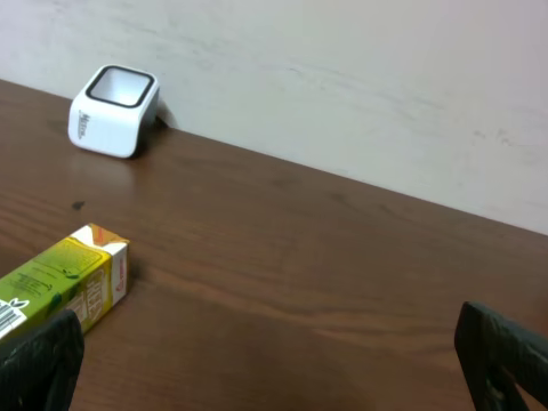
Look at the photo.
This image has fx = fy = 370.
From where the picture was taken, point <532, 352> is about 7.1 cm away.
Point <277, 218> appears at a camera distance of 46.0 cm.
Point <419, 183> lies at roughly 63.1 cm from the camera.
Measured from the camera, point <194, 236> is 38.6 cm away.
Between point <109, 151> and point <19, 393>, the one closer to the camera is point <19, 393>.
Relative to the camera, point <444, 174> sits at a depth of 62.1 cm.
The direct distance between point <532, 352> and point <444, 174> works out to 60.3 cm.
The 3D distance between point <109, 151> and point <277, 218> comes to 23.5 cm.
